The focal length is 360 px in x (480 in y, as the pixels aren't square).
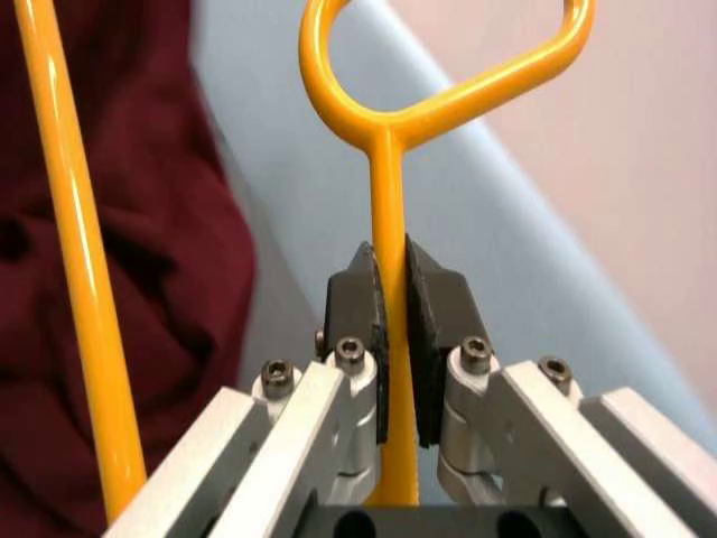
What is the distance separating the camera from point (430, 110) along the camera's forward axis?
132 mm

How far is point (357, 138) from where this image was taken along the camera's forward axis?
133 millimetres

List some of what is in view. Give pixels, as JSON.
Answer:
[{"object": "yellow hanger", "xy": [384, 191]}]

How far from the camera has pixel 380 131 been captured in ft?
0.438

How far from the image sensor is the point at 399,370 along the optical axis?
0.120 metres

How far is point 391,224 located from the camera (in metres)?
0.125
